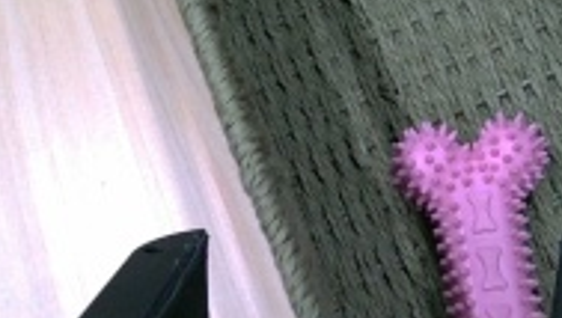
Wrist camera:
Based on this photo, what's the distance between pixel (x=465, y=268) and pixel (x=518, y=49)?
A) 11 centimeters
B) 7 centimeters

A)

How distant is pixel (x=521, y=277) from pixel (x=295, y=197)?
A) 4 centimeters
B) 10 centimeters

B)

Could you work out the distance between pixel (x=465, y=69) and pixel (x=46, y=257)?
A) 164 centimeters
B) 20 centimeters
C) 81 centimeters
D) 40 centimeters

B)

Where along the depth axis is pixel (x=46, y=257), counting from the camera?
A) 7 centimeters
B) 29 centimeters
C) 18 centimeters
D) 12 centimeters

B)

Give me the range from the camera to pixel (x=295, y=197).
A) 27 centimeters
B) 41 centimeters
C) 64 centimeters
D) 99 centimeters

A)

Distance of pixel (x=465, y=69) from camera < 50 centimeters?
A) Yes
B) No

A)

So how far away from us is pixel (x=492, y=298) in this picture?
A) 21 centimeters
B) 44 centimeters

A)

I want to know how far pixel (x=465, y=268) is from the camera.
A) 22 centimeters
B) 10 centimeters

A)

